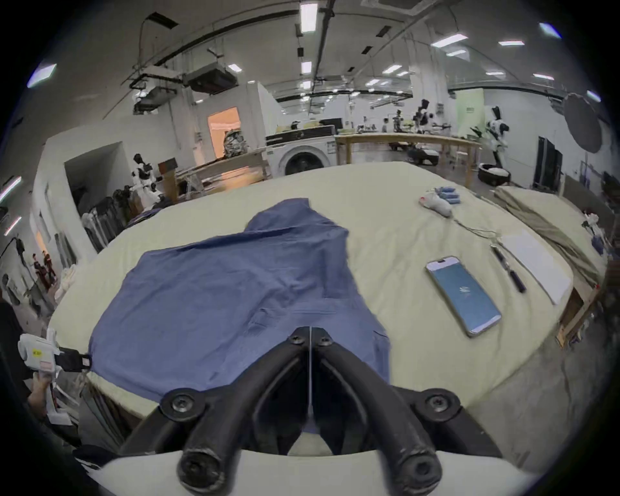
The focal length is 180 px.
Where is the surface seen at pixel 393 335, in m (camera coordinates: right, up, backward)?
(0.108, -0.113, -0.204)

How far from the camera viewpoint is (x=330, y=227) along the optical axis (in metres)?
0.414

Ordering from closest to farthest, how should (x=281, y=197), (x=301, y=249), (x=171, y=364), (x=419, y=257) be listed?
(x=171, y=364) → (x=419, y=257) → (x=301, y=249) → (x=281, y=197)

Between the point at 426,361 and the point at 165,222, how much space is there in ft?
3.671

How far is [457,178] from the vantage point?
249.8 cm

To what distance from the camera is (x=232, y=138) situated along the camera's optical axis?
1.489 meters

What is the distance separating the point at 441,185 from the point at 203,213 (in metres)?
1.039

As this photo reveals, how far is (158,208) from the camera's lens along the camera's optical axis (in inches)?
41.75

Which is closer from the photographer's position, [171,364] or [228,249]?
[171,364]

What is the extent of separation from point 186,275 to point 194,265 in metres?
0.036

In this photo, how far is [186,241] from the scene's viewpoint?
53.0 centimetres

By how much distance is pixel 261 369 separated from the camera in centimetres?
7.6

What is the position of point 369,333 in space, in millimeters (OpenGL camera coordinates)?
(74, -106, -206)

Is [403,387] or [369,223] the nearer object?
[403,387]

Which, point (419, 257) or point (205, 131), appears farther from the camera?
point (205, 131)

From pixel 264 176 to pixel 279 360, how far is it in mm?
1930

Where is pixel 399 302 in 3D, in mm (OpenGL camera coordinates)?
(132, -80, -242)

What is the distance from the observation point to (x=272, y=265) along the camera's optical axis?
354mm

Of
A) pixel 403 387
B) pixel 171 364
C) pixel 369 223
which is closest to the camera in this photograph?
pixel 403 387

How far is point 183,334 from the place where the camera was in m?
0.242

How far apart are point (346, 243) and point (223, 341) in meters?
0.294

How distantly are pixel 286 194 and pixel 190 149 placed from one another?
622.7 centimetres

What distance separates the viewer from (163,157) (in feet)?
13.404
